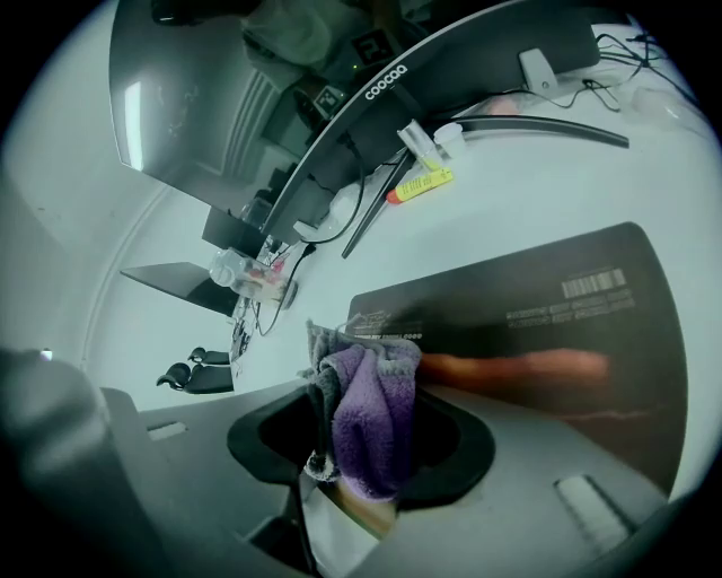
Please report the distance between the lens and the surface at x=227, y=359.

about 1448 millimeters

distance from camera to the surface at x=243, y=167?

about 176 millimeters

What's the distance from my viewpoint to the surface at x=442, y=320?

about 103 millimeters

How far away from the viewer does the surface at x=282, y=201 sit?

about 230 millimeters

What is the depth value of the surface at x=271, y=411?

about 55 millimeters

Find the distance between the surface at x=376, y=290 and the surface at x=478, y=226.

about 104 millimeters

camera distance: the surface at x=478, y=226 less than the surface at x=376, y=290? (Y/N)

Y

